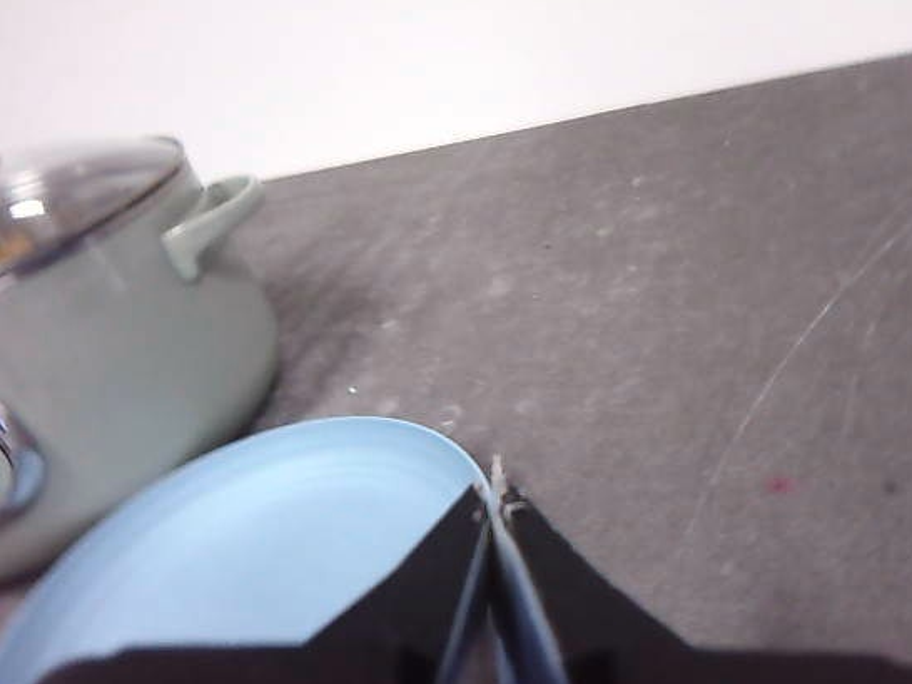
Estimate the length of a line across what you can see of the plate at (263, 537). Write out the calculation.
Physical size ~ 19.6 cm
Edge pixels: (0, 643), (475, 464)
Apparent size = sqrt((475 - 0)**2 + (643 - 464)**2) = 508 px
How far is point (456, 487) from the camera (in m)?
0.313
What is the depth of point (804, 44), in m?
0.665
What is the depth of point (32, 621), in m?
0.301
